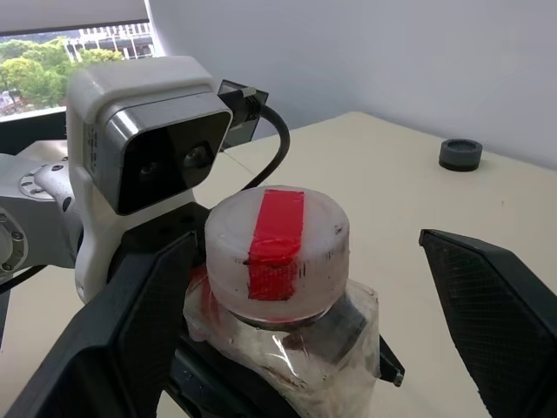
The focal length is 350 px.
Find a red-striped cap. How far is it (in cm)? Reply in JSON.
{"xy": [277, 239], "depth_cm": 8.6}
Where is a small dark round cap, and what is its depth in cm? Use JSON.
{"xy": [461, 154], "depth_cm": 55.3}
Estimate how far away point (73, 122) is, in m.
0.097
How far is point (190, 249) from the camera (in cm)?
9.7
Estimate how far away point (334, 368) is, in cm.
9.6
